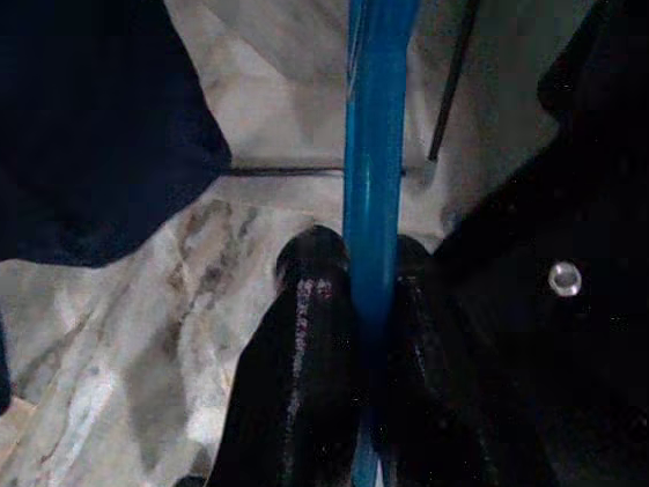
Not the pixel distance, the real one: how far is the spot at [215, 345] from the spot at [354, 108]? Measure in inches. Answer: 29.3 in
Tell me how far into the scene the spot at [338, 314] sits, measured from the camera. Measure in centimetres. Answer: Its depth is about 6.6 cm.
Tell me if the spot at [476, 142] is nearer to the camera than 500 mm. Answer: no
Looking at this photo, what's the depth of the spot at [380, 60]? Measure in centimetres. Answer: The spot at [380, 60] sits about 6.5 cm away.
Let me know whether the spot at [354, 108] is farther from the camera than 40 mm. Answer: yes
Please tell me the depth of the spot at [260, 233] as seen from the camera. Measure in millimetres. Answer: 831 mm, roughly.
